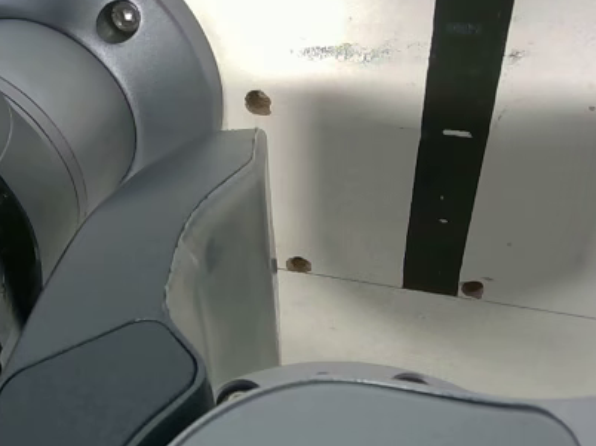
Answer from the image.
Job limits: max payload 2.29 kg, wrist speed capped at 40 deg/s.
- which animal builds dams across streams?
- Beavers build dams across streams.
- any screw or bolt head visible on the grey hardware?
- Yes, there's one at the top left.
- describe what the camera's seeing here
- Grey robot or gripper parts fill the left and bottom of the view, over a pale, scuffed surface with a dark strip and a few small brownish holes.
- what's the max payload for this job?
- The max payload is 2.29 kg.
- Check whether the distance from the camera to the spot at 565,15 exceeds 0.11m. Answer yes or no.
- Yes.
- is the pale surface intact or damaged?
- It's damaged, with a few chipped holes and scuff marks.
